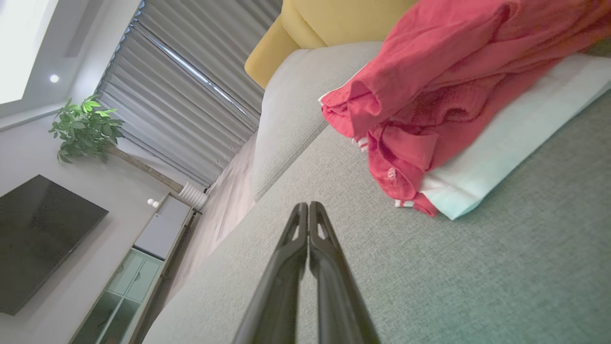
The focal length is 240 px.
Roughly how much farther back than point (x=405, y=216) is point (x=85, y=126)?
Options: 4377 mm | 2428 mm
2428 mm
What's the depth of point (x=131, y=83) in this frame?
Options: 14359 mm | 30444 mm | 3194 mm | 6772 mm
3194 mm
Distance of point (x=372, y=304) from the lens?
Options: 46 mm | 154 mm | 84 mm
154 mm
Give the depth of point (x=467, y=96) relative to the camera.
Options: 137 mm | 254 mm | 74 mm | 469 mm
137 mm
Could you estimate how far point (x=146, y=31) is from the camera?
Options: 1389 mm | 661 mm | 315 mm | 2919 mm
2919 mm
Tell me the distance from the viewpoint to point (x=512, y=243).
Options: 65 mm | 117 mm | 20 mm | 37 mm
117 mm
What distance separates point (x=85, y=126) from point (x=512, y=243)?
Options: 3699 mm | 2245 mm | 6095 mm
3699 mm
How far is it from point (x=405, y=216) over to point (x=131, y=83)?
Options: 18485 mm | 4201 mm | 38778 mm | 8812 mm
4201 mm
